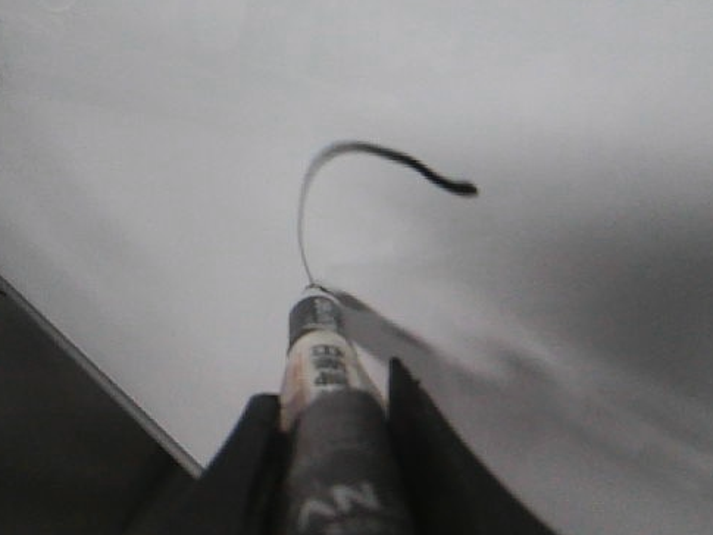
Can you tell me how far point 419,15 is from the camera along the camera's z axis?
138 mm

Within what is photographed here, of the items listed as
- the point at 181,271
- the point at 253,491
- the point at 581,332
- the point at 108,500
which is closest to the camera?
the point at 253,491

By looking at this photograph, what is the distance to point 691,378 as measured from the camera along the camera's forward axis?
13.8 centimetres

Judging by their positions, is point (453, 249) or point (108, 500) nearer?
point (453, 249)

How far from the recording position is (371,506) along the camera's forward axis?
80mm

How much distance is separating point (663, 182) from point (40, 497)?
1.130m

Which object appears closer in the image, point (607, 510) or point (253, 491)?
point (253, 491)

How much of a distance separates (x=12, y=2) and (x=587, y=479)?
25.3 centimetres

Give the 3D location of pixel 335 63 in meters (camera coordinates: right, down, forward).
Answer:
(-0.005, -0.046, 0.161)

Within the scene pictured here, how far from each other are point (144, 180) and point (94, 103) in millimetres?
33

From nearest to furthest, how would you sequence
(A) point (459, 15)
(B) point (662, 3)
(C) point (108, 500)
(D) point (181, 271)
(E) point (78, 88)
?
1. (B) point (662, 3)
2. (A) point (459, 15)
3. (E) point (78, 88)
4. (D) point (181, 271)
5. (C) point (108, 500)

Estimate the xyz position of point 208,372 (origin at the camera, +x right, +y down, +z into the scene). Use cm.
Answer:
(-6.8, 4.8, 33.0)

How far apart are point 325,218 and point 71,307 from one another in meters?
0.309

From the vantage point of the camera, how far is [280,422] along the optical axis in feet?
0.336

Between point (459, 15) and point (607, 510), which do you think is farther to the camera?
point (607, 510)

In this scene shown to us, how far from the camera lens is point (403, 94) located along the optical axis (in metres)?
0.152

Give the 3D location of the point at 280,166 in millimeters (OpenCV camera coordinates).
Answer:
(-21, -28, 199)

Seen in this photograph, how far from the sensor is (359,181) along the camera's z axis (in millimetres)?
178

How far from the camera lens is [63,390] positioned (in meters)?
1.000

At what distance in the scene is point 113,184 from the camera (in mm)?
291

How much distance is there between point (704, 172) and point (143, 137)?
189 millimetres

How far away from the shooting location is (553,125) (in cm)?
13.0

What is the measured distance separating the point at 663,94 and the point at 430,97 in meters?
0.047
